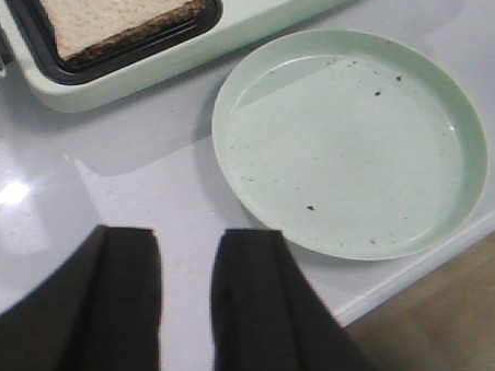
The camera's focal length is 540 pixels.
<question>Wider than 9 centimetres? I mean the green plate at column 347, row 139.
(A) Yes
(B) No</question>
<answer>(A) Yes</answer>
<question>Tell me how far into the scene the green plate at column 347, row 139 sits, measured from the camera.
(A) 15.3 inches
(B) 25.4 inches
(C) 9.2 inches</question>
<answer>(A) 15.3 inches</answer>
